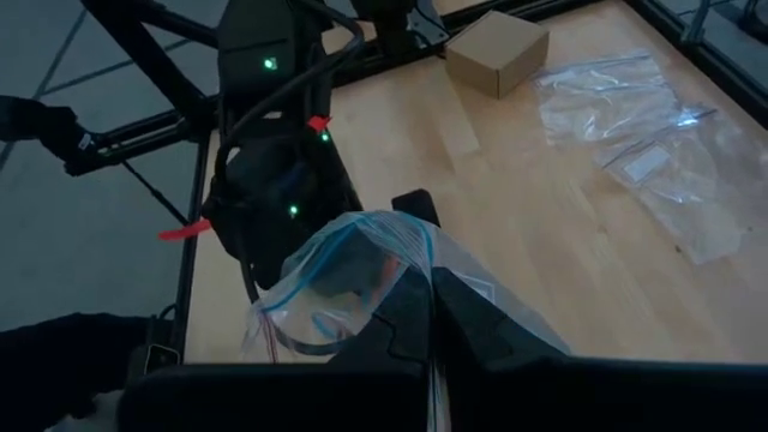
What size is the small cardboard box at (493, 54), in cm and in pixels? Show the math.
Actual span ≈ 12.4 cm
Endpoints: (461, 80), (533, 24)
Span in the image = √((533 - 461)² + (80 - 24)²) = 91 px
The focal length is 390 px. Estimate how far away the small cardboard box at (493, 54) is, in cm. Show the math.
Depth = focal length × actual span / span in the image = 390 × 12.4 / 91 = 53.1 cm
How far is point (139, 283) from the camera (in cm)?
143.6
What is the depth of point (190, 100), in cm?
64.9
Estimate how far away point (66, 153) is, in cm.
66.8
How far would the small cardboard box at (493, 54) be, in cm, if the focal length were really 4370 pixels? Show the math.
Depth = focal length × actual span / span in the image = 4370 × 12.4 / 91 = 595.5 cm
